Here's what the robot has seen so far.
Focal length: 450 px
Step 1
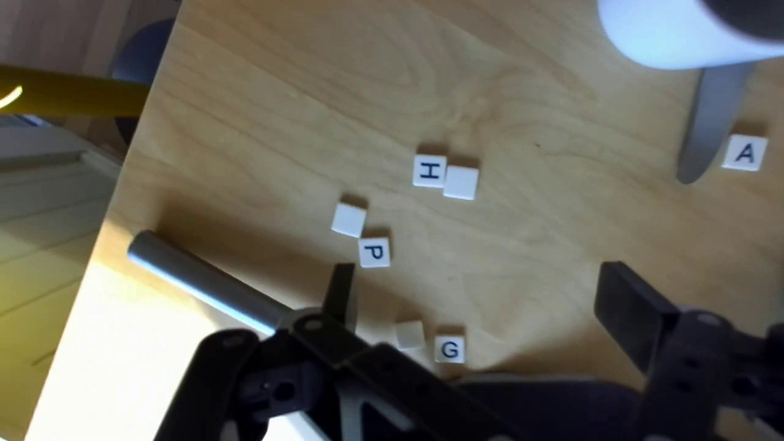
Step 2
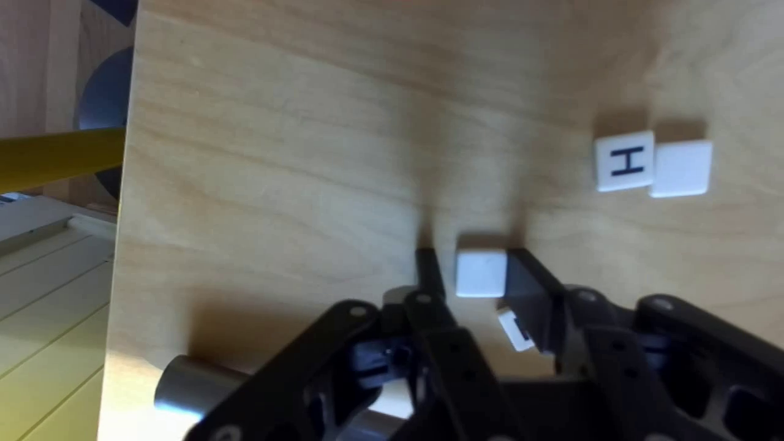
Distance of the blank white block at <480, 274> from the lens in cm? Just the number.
16.8
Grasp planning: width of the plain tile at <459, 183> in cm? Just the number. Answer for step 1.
1.9
